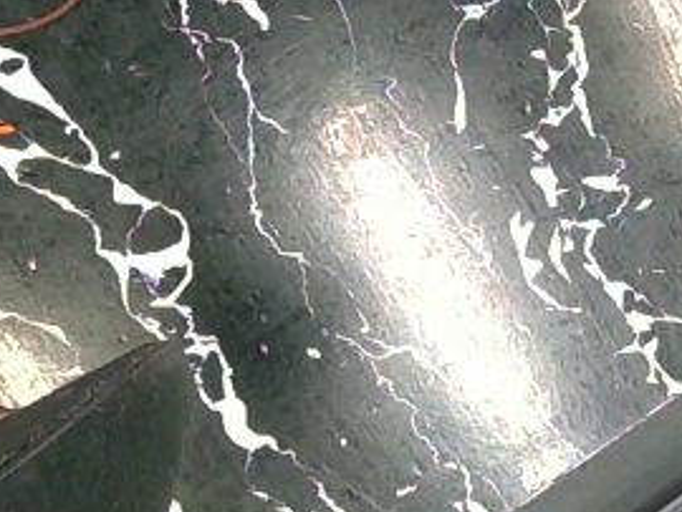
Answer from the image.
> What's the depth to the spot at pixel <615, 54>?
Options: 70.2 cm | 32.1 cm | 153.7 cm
32.1 cm
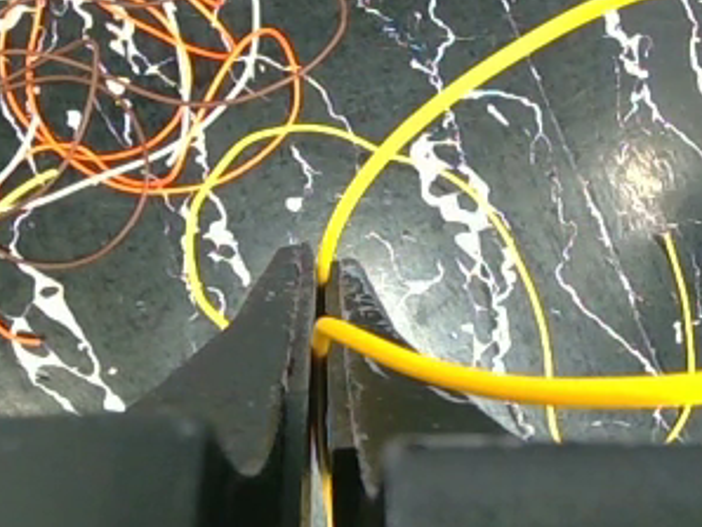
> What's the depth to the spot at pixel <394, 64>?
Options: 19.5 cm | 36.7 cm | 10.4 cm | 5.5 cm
36.7 cm
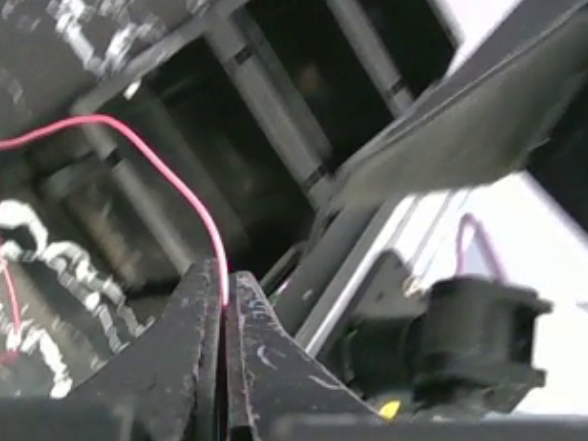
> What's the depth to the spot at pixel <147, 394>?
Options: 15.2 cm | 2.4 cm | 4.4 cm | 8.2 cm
8.2 cm
